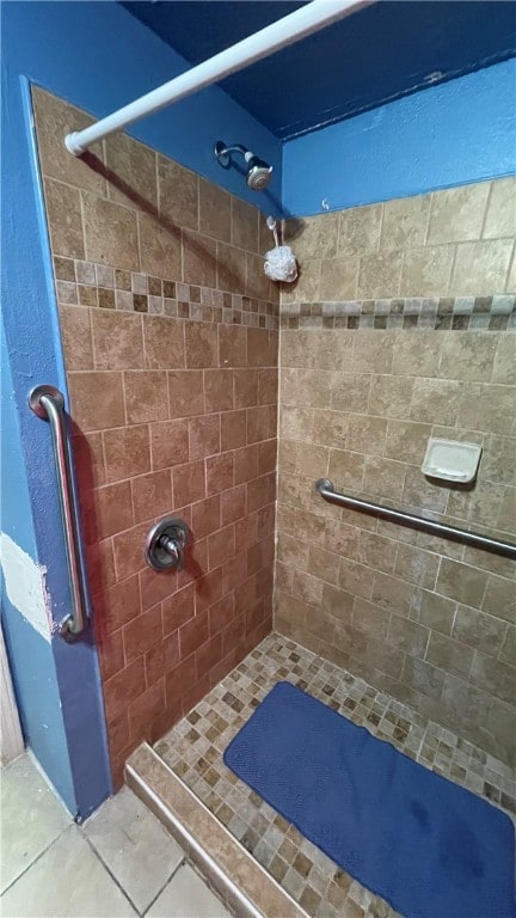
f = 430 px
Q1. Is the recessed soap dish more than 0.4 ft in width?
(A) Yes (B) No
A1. (A) Yes

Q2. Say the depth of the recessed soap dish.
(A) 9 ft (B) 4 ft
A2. (B) 4 ft

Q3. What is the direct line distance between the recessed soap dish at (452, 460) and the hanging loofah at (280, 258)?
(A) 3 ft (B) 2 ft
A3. (A) 3 ft

